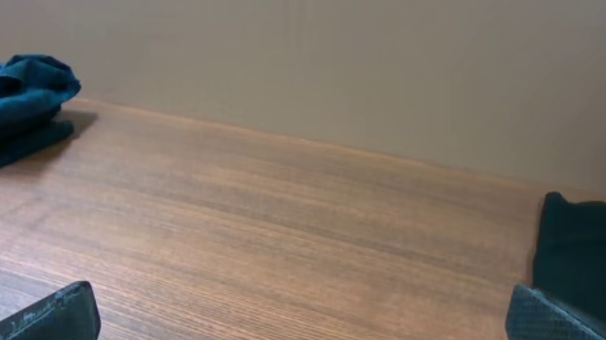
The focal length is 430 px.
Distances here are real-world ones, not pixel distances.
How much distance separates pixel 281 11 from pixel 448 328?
0.443 metres

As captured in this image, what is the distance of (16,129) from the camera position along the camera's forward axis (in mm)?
540

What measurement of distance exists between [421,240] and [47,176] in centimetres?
43.9

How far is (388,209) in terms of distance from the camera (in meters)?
0.498

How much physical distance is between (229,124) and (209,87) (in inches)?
2.61

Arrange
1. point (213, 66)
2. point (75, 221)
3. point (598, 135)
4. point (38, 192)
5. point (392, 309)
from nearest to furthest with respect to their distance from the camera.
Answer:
point (392, 309) < point (75, 221) < point (38, 192) < point (598, 135) < point (213, 66)

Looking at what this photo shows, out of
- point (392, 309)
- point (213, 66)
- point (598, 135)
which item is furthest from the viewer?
point (213, 66)

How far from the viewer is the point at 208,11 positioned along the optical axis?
2.007 ft

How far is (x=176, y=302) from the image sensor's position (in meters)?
0.352

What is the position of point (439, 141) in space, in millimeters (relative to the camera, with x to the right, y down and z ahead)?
(194, -41, 600)

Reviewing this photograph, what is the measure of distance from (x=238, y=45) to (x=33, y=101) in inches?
11.04

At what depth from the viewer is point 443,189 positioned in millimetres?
549

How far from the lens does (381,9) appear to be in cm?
53.8

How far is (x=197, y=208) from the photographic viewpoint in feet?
1.554

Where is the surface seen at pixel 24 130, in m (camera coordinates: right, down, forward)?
(-0.362, -0.052, 0.556)

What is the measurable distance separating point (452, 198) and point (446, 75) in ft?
0.535

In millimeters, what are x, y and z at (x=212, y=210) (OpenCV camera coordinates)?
(-99, 44, 473)

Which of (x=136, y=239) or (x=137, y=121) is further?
(x=137, y=121)

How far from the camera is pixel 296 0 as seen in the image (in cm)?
56.5

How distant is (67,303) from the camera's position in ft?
0.276

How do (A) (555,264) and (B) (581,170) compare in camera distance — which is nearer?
(A) (555,264)

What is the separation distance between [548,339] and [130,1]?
0.704 m
